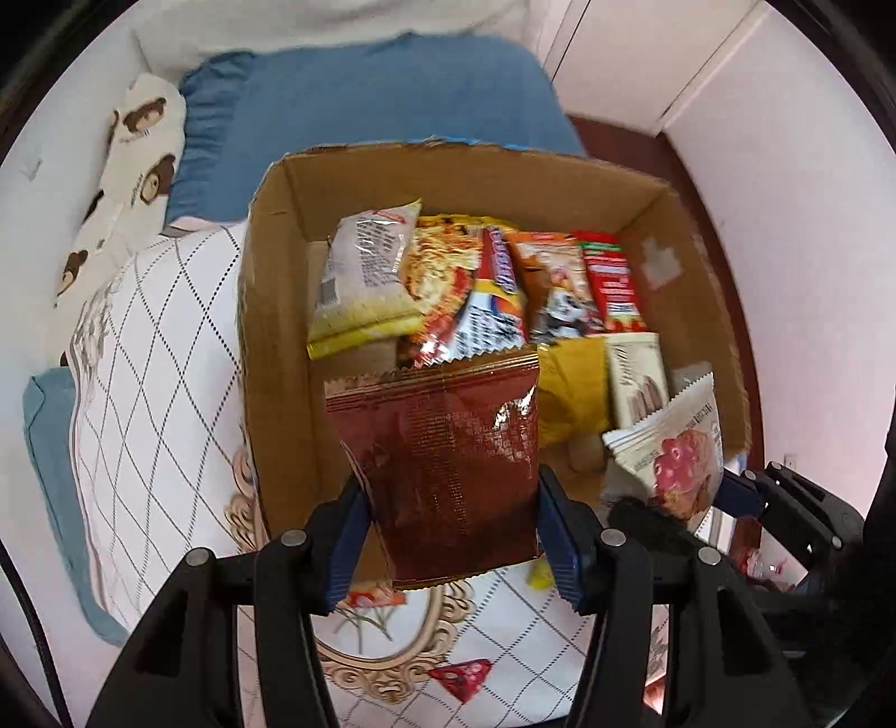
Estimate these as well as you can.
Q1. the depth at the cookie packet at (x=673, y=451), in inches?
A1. About 5 in.

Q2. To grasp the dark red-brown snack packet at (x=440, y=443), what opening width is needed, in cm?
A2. About 6 cm.

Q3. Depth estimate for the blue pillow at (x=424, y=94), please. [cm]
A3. About 74 cm.

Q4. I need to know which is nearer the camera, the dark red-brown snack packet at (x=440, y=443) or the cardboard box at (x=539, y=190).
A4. The dark red-brown snack packet.

